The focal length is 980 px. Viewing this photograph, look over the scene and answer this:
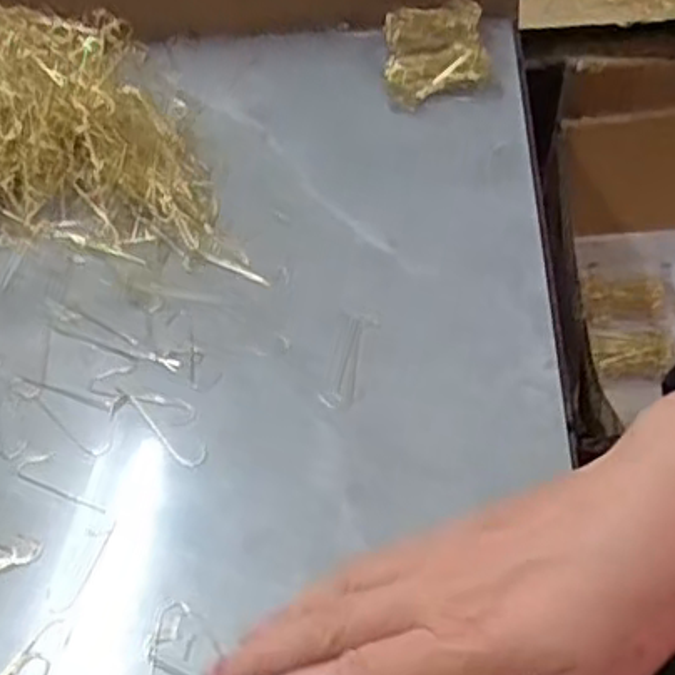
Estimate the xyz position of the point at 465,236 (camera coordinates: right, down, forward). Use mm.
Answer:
(72, -57, 552)

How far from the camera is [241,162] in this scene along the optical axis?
2.092ft

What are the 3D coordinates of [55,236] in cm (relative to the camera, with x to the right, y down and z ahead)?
(-16.8, -6.0, 60.1)

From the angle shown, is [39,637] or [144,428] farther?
[144,428]

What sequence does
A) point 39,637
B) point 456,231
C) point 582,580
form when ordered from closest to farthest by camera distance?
point 582,580, point 39,637, point 456,231

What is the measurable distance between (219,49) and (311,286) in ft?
1.016

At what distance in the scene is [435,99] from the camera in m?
0.670

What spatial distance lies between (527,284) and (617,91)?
44.2 centimetres

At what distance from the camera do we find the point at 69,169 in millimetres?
615

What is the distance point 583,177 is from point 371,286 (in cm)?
37.1

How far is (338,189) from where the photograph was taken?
59.7 centimetres

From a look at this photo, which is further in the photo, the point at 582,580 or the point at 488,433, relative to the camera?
the point at 488,433

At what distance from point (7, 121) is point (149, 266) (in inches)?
5.59

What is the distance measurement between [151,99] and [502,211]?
0.245m

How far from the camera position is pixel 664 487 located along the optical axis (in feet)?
0.957

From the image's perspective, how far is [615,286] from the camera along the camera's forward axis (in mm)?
823

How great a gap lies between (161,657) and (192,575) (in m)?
0.036

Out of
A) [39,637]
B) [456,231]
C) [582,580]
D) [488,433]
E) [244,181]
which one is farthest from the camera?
[244,181]

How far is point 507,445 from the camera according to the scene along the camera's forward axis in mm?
428

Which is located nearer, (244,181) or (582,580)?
(582,580)

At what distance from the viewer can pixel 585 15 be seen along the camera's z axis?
0.928 m

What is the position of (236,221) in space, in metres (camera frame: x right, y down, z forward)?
(-0.059, -0.068, 0.583)

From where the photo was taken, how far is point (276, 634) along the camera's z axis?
0.327 meters
